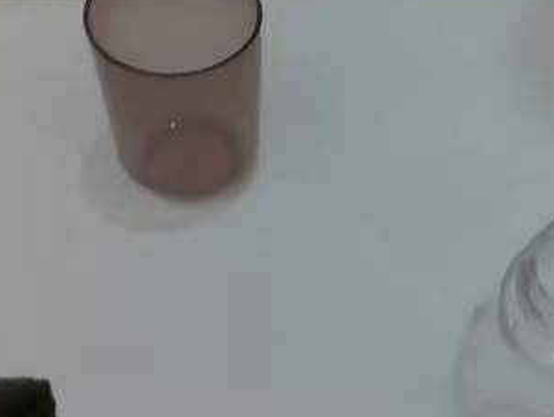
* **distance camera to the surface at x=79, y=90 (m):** 0.537
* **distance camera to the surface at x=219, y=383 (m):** 0.449
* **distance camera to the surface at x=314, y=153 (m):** 0.515
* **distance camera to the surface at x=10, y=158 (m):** 0.514
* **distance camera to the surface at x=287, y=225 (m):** 0.492
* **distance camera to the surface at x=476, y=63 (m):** 0.550
